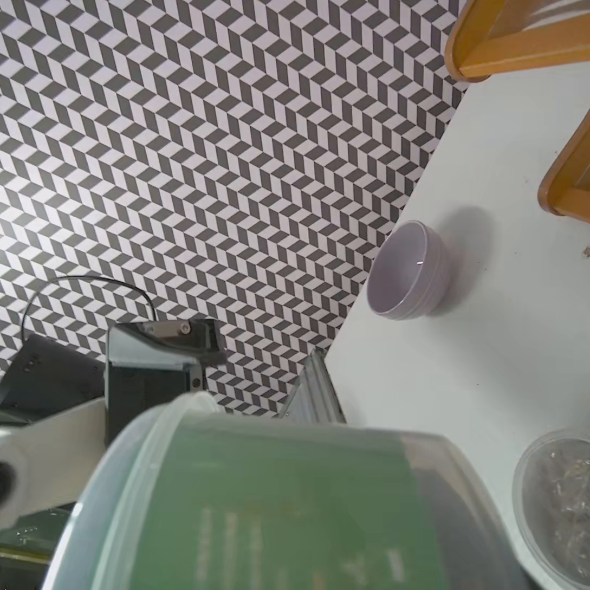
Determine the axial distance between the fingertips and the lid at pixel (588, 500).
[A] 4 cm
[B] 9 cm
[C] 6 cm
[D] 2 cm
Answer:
[C] 6 cm
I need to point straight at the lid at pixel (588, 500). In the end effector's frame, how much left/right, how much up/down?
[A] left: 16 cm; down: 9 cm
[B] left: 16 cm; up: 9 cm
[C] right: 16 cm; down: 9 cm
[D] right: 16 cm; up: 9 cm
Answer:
[C] right: 16 cm; down: 9 cm
